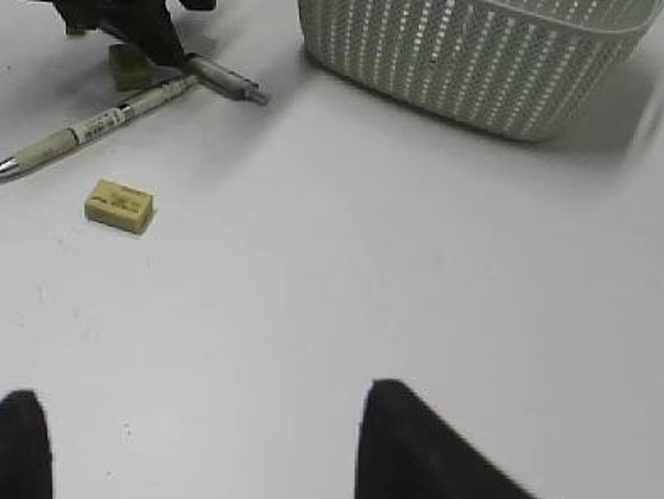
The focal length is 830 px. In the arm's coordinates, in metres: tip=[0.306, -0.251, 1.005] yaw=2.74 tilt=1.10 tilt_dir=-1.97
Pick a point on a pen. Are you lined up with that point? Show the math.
Pen: at (87, 131)
Going straight down, the gripper lands: below the image
Error right in the image ~ -0.066 m
Error up in the image ~ 0.309 m
Image right, in the arm's axes = (cos(yaw), sin(yaw)) = (cos(2.74), sin(2.74)) = (-0.920, 0.391)
Image up, in the arm's axes = (-sin(yaw), cos(yaw)) = (-0.391, -0.920)
Move = error right * image right + error up * image up = -0.066 * (-0.920, 0.391) + 0.309 * (-0.391, -0.920) = (-0.060, -0.310) m
Target = tip + move = (0.306, -0.251) + (-0.060, -0.310) = (0.246, -0.561) m
Distance to move = sqrt((-0.060)**2 + (-0.310)**2) = 0.316 m
Lined up (within 0.02 m)? 0.316 >= 0.02, so no
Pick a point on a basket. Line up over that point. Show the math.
Basket: at (485, 12)
Going straight down, the gripper lands: below the image
Error right in the image ~ 0.149 m
Error up in the image ~ 0.321 m
Image right, in the arm's axes = (cos(yaw), sin(yaw)) = (cos(2.74), sin(2.74)) = (-0.920, 0.391)
Image up, in the arm's axes = (-sin(yaw), cos(yaw)) = (-0.391, -0.920)
Move = error right * image right + error up * image up = 0.149 * (-0.920, 0.391) + 0.321 * (-0.391, -0.920) = (-0.263, -0.237) m
Target = tip + move = (0.306, -0.251) + (-0.263, -0.237) = (0.043, -0.488) m
Distance to move = sqrt((-0.263)**2 + (-0.237)**2) = 0.354 m
Lined up to begin with (within 0.02 m)? 0.354 >= 0.02, so no
